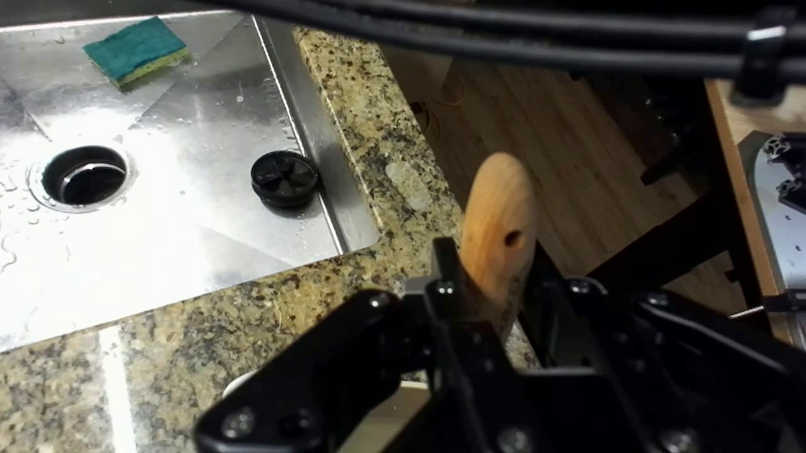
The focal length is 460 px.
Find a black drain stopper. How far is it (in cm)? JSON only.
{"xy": [284, 170], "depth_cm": 60.5}
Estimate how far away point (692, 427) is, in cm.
7.1
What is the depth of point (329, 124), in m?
0.52
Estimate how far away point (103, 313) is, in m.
0.51
